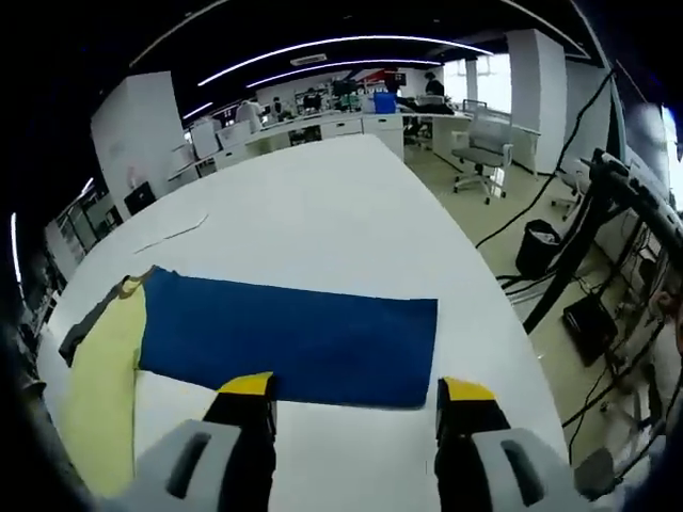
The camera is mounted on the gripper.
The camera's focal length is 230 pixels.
<question>Along the viewing direction, how far away is the spot at (472, 169), in meters? Number only.</question>
<answer>2.061</answer>
<question>Report the depth value at the spot at (412, 214). Measure in meters. Number only.</question>
<answer>0.310</answer>
<question>Estimate the real-world distance between the spot at (346, 332) and the spot at (472, 169). Measure in meters. Number only.</question>
<answer>2.606</answer>
<question>Depth reading at the spot at (176, 232), in meters? Number only.</question>
<answer>0.429</answer>
<question>Between the spot at (291, 154) and the spot at (359, 131), what's the distance, in meters? Number only.</question>
<answer>1.490</answer>
<question>What is the Euclidean distance between the spot at (176, 232) and the spot at (300, 269), in meters? Number only.</question>
<answer>0.428</answer>
<question>I'd like to know how much farther the spot at (359, 131) is than the spot at (291, 154) from where the camera is. Measure in meters. Number only.</question>
<answer>1.128</answer>
<question>Say the depth of the spot at (300, 269). Measure in meters. Number only.</question>
<answer>0.257</answer>
